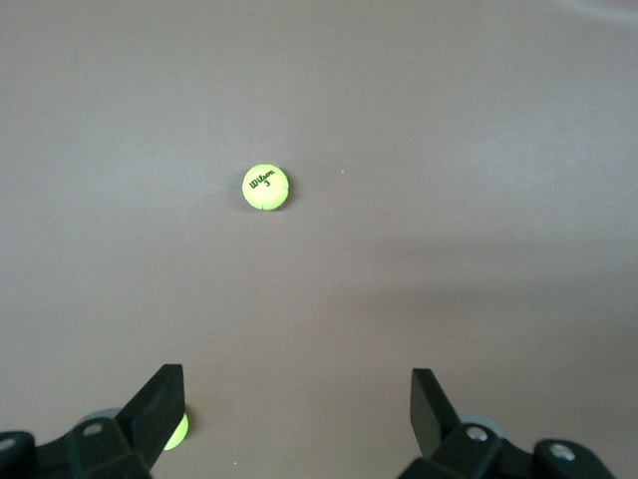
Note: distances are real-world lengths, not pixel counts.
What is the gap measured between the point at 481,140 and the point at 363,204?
0.710ft

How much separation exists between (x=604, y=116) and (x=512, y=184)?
7.18 inches

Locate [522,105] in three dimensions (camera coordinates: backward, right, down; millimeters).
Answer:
(-614, 321, -222)

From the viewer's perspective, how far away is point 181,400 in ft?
0.510

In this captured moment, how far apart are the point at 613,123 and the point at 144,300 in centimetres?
81.8

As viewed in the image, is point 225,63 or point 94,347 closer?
point 225,63

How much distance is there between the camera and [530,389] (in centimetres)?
66.2

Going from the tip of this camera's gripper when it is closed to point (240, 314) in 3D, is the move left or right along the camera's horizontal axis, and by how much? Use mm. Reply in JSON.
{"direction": "left", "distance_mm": 124}

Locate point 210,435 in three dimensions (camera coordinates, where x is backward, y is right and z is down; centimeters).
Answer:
(-65.8, -19.1, 32.9)

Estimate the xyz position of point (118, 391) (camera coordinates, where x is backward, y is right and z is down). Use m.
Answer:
(-0.646, -0.344, 0.249)

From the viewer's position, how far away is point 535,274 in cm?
64.3

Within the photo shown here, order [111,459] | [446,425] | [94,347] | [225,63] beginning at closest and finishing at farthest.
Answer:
[111,459] < [446,425] < [225,63] < [94,347]

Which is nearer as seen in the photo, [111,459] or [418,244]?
[111,459]

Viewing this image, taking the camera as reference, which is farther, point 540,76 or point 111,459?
point 540,76

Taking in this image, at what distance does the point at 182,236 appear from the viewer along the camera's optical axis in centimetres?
62.2

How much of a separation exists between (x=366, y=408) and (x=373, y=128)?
0.467 meters

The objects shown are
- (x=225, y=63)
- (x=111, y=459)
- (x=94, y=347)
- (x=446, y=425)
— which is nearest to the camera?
(x=111, y=459)

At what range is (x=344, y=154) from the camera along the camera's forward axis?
614mm

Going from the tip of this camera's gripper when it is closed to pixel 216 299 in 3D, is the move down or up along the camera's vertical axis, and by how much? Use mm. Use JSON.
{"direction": "down", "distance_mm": 30}

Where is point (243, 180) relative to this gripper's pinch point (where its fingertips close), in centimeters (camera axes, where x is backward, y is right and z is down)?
(-41.1, -10.6, -15.7)

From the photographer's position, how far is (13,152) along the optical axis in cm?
60.2

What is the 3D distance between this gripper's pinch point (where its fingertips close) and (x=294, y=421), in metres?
0.551

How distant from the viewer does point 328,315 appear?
641 millimetres

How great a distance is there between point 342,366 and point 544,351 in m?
0.348

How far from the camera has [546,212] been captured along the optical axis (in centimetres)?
63.3

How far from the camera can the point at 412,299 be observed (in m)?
0.641

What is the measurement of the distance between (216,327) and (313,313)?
0.162 meters
